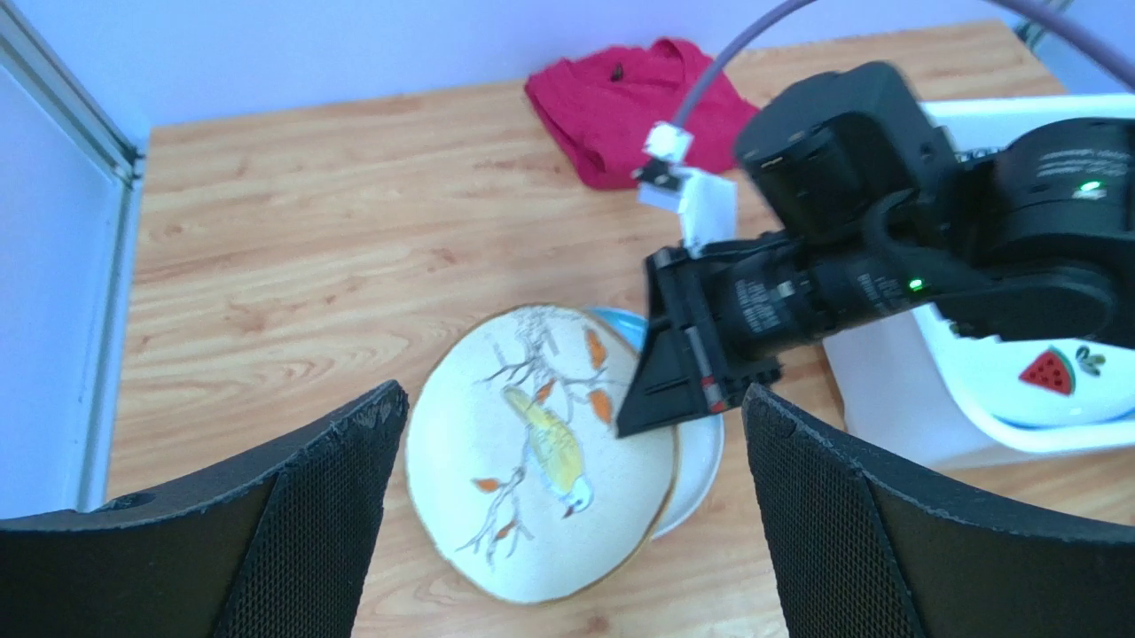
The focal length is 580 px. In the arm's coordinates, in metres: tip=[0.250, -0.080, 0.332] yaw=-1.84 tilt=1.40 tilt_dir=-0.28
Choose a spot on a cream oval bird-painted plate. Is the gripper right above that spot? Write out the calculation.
Cream oval bird-painted plate: at (542, 493)
Spot straight below the gripper: (560, 550)
Gap right in the image ≈ -0.013 m
Gap up in the image ≈ 0.038 m
Image right, in the arm's axes = (cos(yaw), sin(yaw)) = (cos(-1.84), sin(-1.84)) = (-0.266, -0.964)
Image up, in the arm's axes = (-sin(yaw), cos(yaw)) = (0.964, -0.266)
Move = gap right × image right + gap up × image up = -0.013 × (-0.266, -0.964) + 0.038 × (0.964, -0.266) = (0.040, 0.002) m
Target = tip + move = (0.250, -0.080) + (0.040, 0.002) = (0.290, -0.078) m
Length of the move = √(0.040² + 0.002²) = 0.040 m
Lined up (within 0.02 m)? 0.040 ≥ 0.02, so no
